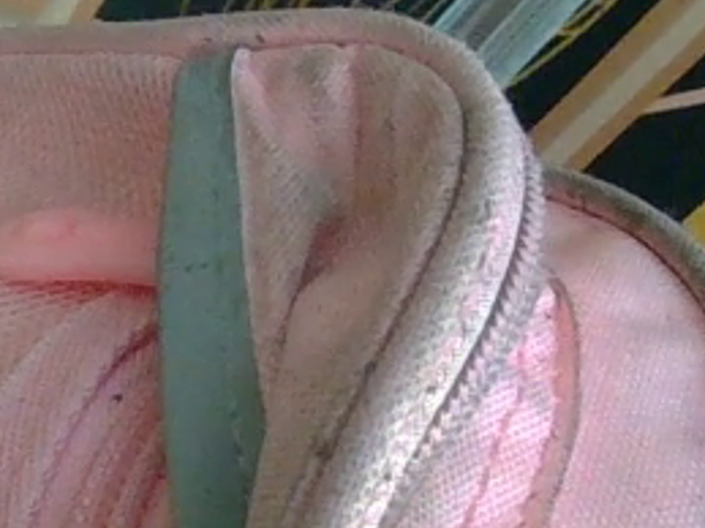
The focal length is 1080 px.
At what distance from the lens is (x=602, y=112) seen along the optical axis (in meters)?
0.637

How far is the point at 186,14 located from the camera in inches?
22.51

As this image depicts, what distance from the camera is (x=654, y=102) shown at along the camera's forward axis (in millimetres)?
619

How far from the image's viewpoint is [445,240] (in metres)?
0.096

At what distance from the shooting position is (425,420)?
0.088 meters

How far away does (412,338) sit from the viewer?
3.53 inches

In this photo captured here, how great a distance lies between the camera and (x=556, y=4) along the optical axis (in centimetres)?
65.1

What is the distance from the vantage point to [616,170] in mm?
628
